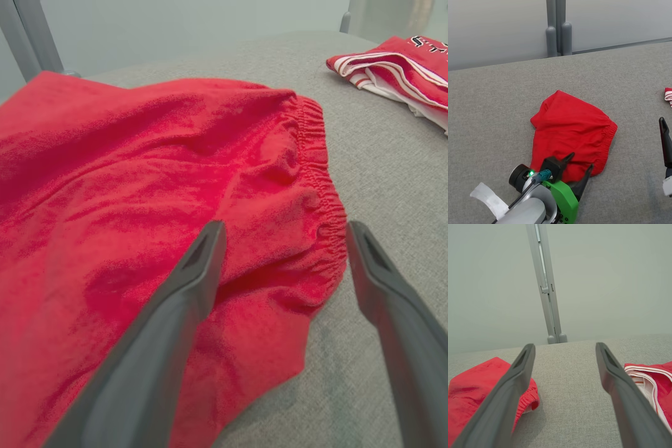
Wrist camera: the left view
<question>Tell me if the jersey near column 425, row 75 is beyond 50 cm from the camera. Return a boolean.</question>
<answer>False</answer>
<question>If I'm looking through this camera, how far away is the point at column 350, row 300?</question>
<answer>15.5 cm.</answer>
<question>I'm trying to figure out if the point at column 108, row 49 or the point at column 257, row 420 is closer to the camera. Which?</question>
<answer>The point at column 257, row 420.</answer>
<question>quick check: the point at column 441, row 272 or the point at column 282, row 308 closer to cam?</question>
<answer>The point at column 282, row 308.</answer>
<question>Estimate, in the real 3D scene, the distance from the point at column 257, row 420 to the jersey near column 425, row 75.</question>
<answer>34.5 cm.</answer>
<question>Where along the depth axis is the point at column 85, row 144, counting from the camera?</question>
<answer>13.9 cm.</answer>
